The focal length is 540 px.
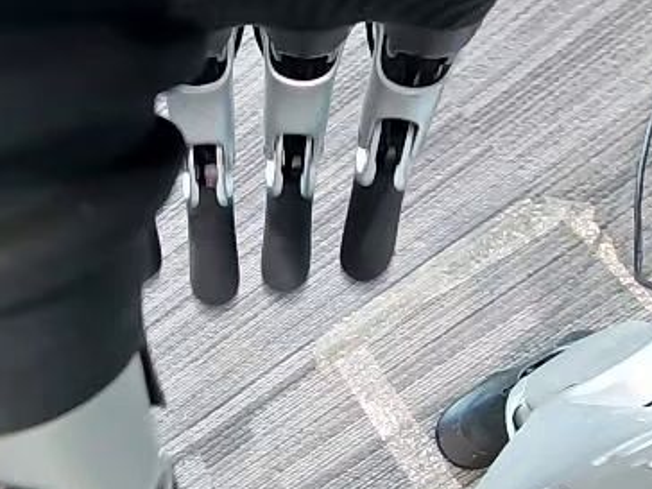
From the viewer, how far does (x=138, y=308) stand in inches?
2.87

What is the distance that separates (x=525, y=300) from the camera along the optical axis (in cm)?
58.4

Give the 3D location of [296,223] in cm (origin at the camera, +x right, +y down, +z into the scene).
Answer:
(-0.9, -0.7, 16.3)

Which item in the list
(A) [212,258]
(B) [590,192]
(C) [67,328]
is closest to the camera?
(C) [67,328]

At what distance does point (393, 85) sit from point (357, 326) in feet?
1.670

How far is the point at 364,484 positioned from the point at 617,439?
39.9 cm

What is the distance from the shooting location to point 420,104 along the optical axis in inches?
5.14

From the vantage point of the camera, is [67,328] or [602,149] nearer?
[67,328]

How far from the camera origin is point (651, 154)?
0.577 m

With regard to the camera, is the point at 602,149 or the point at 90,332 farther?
the point at 602,149

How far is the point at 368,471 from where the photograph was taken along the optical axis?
23.56 inches

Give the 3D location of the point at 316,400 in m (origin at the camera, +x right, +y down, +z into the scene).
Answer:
(-0.013, 0.173, 0.616)

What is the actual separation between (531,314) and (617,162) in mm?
175

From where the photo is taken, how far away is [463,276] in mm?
599

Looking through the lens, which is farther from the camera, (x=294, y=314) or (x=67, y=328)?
(x=294, y=314)

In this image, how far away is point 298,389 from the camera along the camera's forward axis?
62.2 cm

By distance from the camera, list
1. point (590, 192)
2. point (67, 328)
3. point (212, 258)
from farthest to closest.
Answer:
point (590, 192) → point (212, 258) → point (67, 328)

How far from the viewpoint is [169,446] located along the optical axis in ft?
2.118

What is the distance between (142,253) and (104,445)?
0.029 m

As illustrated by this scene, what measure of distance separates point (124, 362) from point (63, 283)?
0.019 meters

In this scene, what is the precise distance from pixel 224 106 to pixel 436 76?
0.161 feet

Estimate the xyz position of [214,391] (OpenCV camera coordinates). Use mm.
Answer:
(-135, 174, 641)

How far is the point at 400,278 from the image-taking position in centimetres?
61.1
